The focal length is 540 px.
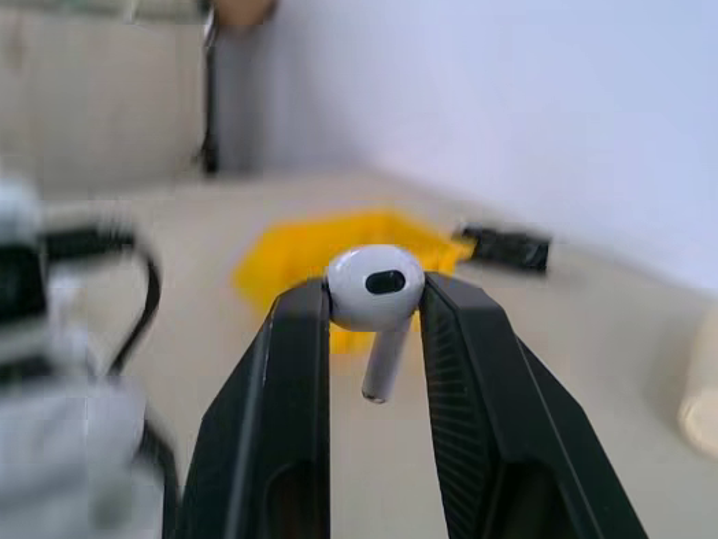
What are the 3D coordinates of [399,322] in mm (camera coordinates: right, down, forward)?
(7, 10, 98)

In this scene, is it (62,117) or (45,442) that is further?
(62,117)

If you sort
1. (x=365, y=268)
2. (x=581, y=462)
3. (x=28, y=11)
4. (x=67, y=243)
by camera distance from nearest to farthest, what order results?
(x=581, y=462) → (x=365, y=268) → (x=67, y=243) → (x=28, y=11)

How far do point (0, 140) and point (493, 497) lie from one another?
1.022 m

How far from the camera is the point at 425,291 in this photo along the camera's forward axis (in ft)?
0.317

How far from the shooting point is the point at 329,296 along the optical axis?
96 mm

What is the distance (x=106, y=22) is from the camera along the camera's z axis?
2.885 ft

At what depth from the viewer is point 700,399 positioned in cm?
38.9

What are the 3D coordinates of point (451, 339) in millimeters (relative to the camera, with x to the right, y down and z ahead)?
(13, 10, 75)

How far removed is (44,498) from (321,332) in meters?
0.089

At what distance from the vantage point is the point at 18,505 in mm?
114

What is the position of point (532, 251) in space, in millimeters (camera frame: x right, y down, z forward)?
(200, -21, 633)

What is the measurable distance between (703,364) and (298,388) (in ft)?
1.488

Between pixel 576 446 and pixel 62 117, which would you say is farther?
pixel 62 117

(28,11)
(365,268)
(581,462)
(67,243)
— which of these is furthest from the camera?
(28,11)

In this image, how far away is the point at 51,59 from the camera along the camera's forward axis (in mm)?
858

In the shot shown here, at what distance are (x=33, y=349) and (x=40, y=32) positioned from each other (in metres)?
0.867

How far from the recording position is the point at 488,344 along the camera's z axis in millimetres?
71

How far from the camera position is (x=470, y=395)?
0.066 metres

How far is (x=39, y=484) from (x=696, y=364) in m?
0.462

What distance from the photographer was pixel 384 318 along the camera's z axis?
96 mm

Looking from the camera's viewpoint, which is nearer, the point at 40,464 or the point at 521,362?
the point at 521,362

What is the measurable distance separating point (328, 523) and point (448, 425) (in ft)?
0.069
